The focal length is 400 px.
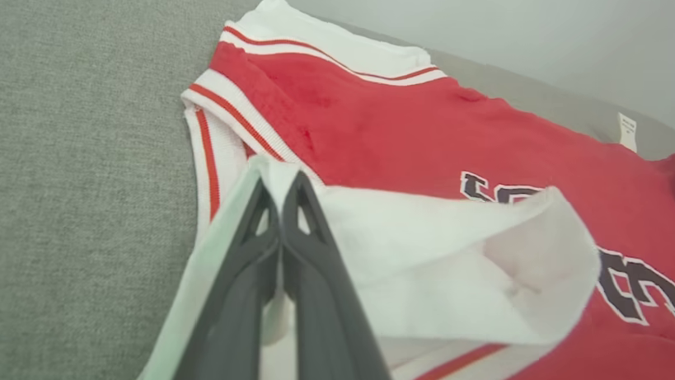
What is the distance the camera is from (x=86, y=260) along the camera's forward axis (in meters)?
0.116

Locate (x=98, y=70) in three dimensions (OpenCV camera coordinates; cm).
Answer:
(-11.0, -5.5, 16.7)

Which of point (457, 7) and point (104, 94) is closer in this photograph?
point (104, 94)

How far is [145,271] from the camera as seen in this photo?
123 mm

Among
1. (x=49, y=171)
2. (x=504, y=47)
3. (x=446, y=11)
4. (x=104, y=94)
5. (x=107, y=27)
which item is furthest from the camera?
(x=504, y=47)

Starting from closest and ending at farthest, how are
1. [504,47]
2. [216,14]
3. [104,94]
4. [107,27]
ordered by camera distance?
[104,94] < [107,27] < [216,14] < [504,47]

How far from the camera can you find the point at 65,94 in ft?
0.491

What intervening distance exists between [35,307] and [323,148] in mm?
134

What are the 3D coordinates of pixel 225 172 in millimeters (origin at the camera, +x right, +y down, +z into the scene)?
(-46, -7, 161)

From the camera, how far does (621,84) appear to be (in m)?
0.708

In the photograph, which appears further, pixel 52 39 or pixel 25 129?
pixel 52 39

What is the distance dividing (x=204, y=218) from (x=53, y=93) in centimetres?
8.4

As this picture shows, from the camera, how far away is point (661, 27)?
63.1 cm

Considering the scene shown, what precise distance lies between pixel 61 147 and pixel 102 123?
0.068ft

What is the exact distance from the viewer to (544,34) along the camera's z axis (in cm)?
58.7

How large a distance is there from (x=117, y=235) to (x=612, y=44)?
2.423ft

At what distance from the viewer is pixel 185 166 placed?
0.156 meters

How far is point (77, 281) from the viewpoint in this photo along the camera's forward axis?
0.366 feet

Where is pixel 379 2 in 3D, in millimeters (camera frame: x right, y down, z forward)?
(51, -229, 485)

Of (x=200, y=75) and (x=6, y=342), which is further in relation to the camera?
(x=200, y=75)

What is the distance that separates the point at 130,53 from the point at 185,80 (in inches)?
1.21

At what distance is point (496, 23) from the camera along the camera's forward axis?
553mm

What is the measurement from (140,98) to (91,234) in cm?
7.4
